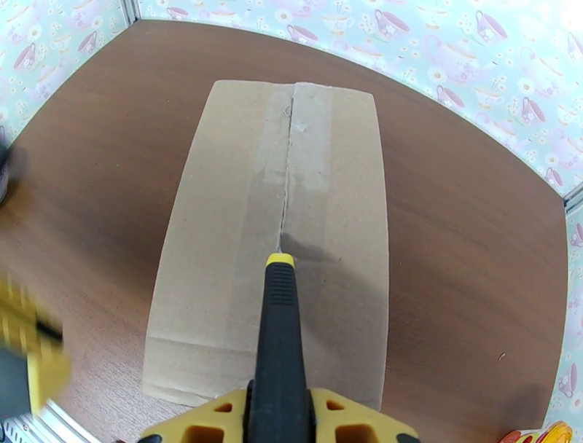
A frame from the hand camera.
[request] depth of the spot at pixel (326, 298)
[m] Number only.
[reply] 0.156
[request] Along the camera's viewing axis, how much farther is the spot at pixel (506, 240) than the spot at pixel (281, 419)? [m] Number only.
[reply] 0.316
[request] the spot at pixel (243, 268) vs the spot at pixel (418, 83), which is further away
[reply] spot at pixel (418, 83)
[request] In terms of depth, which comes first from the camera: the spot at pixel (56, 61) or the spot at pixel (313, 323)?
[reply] spot at pixel (313, 323)
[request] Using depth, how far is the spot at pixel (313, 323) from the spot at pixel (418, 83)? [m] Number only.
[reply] 0.556
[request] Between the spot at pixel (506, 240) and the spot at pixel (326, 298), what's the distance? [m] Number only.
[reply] 0.397
